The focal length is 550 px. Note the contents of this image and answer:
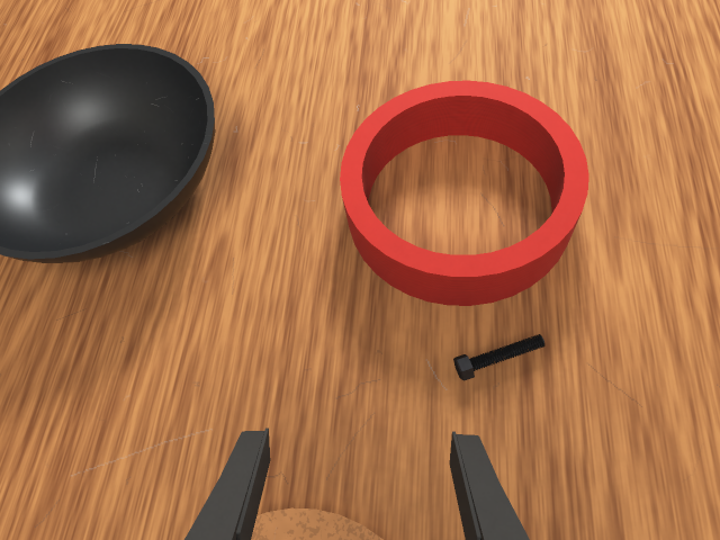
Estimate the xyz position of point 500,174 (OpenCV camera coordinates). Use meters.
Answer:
(0.060, -0.041, 0.236)

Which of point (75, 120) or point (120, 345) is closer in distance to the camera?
point (120, 345)

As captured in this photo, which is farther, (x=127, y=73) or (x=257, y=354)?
(x=127, y=73)

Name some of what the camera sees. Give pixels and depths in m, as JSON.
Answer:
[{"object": "bolt", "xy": [495, 356], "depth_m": 0.193}, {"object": "bowl", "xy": [99, 151], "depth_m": 0.263}]

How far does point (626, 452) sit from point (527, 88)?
0.540ft

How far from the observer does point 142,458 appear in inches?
7.69

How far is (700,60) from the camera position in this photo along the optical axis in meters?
0.254

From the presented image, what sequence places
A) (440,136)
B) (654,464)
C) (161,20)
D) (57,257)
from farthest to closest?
(161,20), (440,136), (57,257), (654,464)

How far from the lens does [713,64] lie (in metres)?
0.252

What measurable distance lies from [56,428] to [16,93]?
5.97 inches

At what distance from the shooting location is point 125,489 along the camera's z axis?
19.1 centimetres

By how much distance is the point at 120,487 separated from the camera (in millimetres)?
191

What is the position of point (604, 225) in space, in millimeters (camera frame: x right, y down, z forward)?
(97, -18, 219)

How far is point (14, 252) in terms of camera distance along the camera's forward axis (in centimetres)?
20.3

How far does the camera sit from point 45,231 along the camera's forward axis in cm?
23.9

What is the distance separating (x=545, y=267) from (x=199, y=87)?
0.160 m

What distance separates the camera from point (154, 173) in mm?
252

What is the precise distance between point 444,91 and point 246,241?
0.342 feet
